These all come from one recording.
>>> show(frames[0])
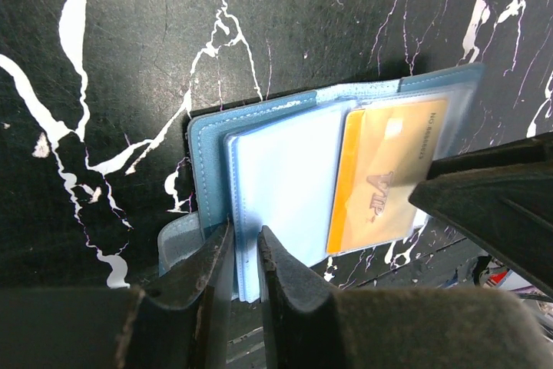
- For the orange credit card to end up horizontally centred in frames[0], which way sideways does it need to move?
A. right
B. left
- B
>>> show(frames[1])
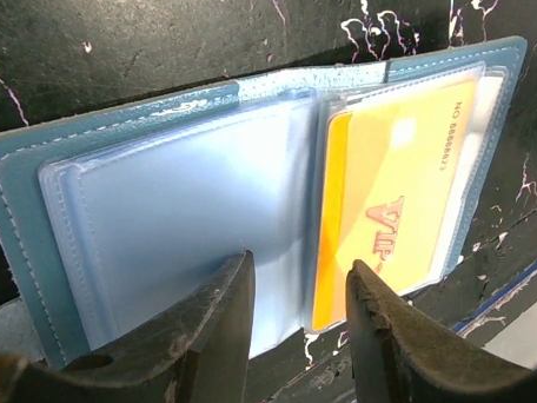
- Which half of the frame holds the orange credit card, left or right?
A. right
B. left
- A
